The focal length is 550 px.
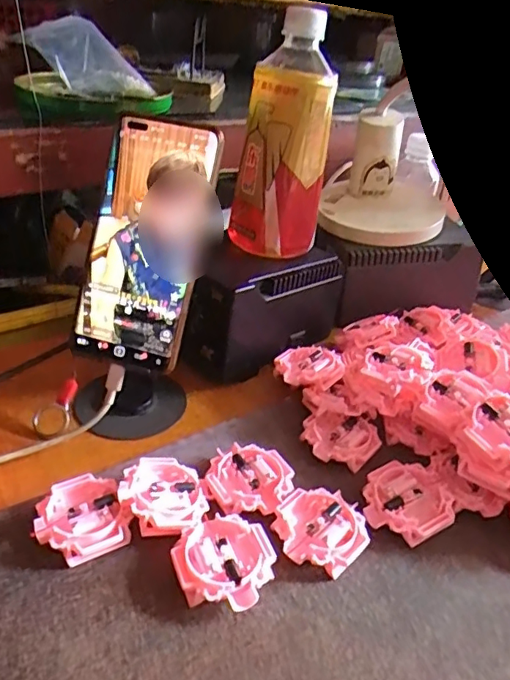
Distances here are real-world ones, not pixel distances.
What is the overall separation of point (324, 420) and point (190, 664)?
0.612 ft

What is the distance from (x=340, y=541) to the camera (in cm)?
31.2

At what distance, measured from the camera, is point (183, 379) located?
0.441 meters

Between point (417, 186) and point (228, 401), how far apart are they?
365 millimetres

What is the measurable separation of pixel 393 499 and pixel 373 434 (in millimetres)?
59

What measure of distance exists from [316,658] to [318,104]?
1.209 feet

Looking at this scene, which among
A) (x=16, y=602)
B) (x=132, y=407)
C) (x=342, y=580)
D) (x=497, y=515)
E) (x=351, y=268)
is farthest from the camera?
(x=351, y=268)

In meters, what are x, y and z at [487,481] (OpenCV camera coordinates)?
(0.143, 0.087, 0.340)

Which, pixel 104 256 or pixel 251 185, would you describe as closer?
pixel 104 256

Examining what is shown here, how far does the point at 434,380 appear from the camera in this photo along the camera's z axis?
393 mm

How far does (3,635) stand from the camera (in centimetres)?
26.2

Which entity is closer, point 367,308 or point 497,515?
point 497,515

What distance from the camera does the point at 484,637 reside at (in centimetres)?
28.6

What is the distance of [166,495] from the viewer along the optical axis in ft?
1.058

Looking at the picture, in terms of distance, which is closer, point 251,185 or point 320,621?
point 320,621

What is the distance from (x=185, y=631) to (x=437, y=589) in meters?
0.141

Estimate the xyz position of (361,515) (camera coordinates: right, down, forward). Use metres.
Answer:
(0.064, 0.106, 0.333)

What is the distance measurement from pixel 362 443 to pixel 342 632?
0.434 ft

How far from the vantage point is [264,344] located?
45.8 cm

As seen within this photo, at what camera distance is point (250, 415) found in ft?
1.390

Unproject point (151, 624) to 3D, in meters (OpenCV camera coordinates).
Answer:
(-0.052, 0.142, 0.274)

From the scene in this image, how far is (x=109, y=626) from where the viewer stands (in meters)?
0.271

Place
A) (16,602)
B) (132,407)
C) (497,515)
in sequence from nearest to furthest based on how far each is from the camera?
1. (16,602)
2. (497,515)
3. (132,407)
